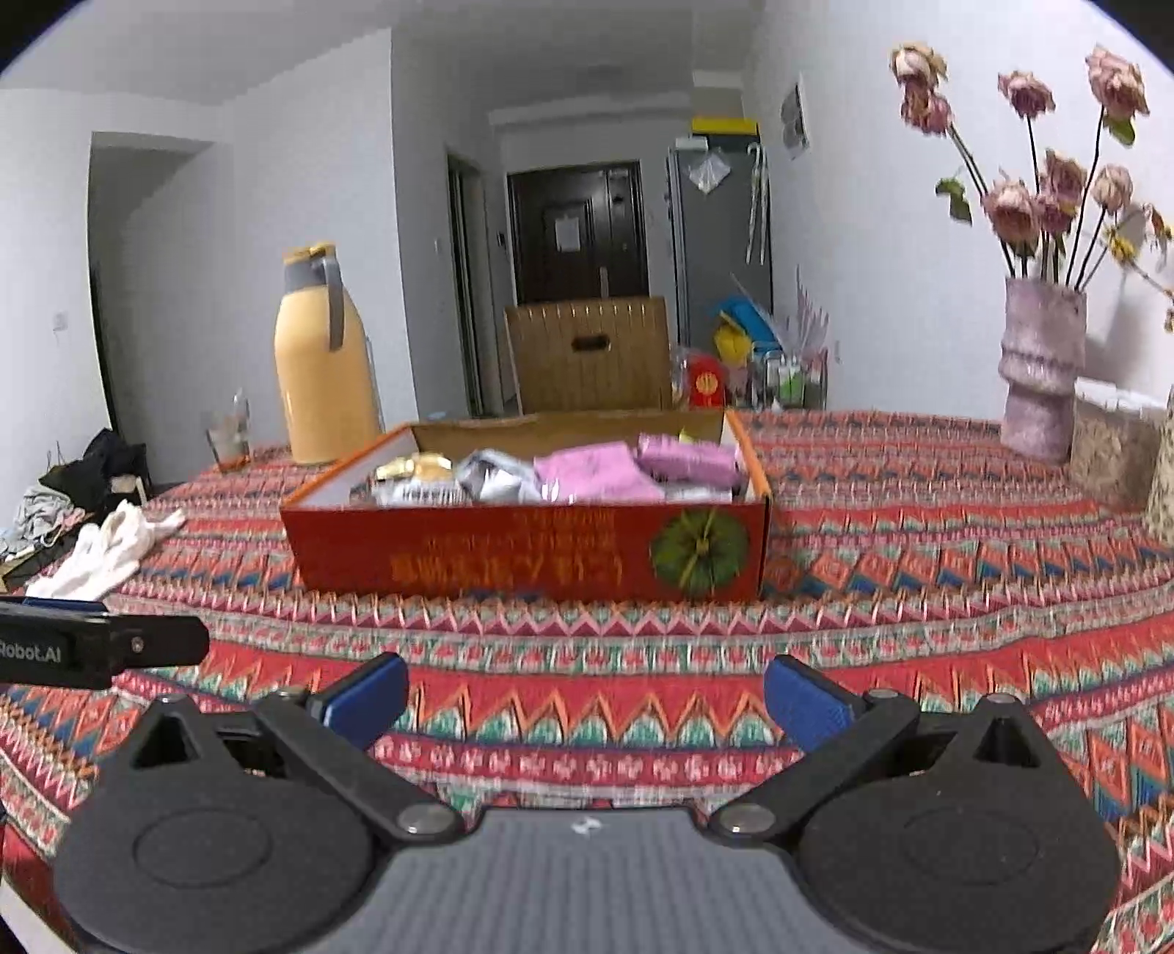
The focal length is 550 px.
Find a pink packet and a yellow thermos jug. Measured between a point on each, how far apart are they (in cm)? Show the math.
Pink packet: pixel (703, 461), depth ≈ 35.0 cm
Yellow thermos jug: pixel (320, 343), depth ≈ 63.2 cm
Offset in the image plane ≈ 47.7 cm
Depth offset = 63.2 − 35.0 = 28.2 cm
Total distance = √(offset in the image plane² + depth offset²) = √(47.7² + 28.2²) = 55.4 cm
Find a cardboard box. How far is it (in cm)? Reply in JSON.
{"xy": [580, 551], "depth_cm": 32.0}
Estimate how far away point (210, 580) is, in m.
0.395
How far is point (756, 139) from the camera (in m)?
2.474
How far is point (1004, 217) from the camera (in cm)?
37.5
